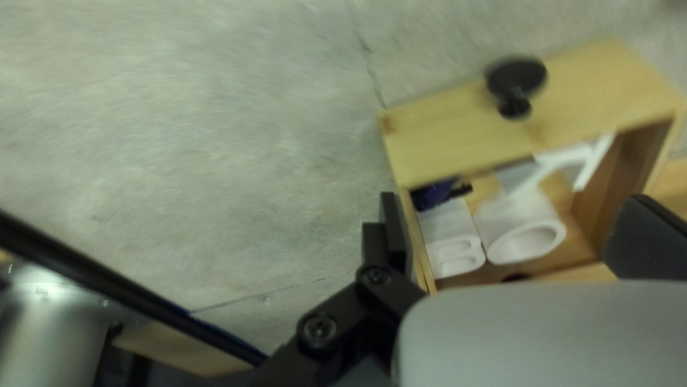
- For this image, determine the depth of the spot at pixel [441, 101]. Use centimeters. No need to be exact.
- Somewhere near 24 cm.
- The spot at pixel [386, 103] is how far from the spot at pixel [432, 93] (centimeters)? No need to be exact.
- Just about 3 cm.
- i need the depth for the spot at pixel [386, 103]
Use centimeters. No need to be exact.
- Close to 26 cm.
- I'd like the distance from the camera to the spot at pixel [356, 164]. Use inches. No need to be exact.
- Looks like 12 in.
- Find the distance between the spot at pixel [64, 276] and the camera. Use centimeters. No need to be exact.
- Roughly 38 cm.
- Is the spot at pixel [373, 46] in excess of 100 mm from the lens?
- yes
